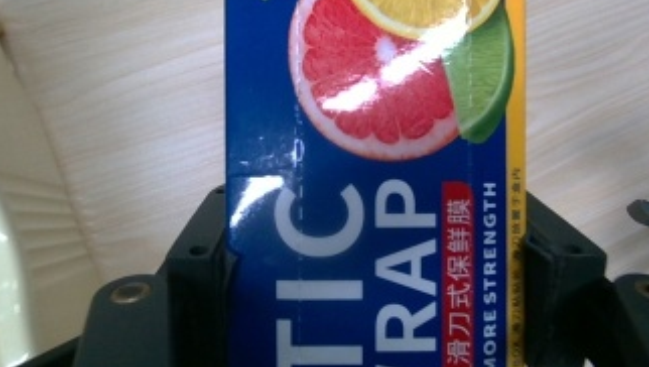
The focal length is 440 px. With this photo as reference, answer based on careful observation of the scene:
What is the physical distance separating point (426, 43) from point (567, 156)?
358 millimetres

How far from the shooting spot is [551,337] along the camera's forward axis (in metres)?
0.075

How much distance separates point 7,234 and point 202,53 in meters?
0.192

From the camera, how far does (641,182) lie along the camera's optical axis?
0.399 m

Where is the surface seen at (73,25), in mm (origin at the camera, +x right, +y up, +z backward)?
(-170, 107, -293)

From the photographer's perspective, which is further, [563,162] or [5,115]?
[563,162]

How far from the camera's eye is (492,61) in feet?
0.261

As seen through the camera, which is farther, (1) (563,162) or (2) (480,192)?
(1) (563,162)

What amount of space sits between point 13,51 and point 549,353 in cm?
34.1

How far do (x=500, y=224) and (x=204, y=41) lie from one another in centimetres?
28.3

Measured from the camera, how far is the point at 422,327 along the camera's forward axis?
78 millimetres

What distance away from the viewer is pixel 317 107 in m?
0.079

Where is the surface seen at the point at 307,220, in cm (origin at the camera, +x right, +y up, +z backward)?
(-0.3, -0.7, -7.8)

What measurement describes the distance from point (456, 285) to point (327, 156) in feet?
0.107

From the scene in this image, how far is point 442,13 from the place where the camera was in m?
0.079

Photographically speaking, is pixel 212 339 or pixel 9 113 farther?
pixel 9 113

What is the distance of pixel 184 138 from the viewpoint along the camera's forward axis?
30.7 centimetres

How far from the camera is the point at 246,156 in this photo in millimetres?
79

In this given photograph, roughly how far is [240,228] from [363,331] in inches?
1.13

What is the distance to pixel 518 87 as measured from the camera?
0.080 meters

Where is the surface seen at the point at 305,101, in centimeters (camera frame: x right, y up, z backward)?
(-0.3, 1.5, -7.9)

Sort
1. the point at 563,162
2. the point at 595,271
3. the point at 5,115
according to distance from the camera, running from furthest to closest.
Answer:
the point at 563,162 > the point at 5,115 > the point at 595,271

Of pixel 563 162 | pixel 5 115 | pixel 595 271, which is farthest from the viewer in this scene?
pixel 563 162
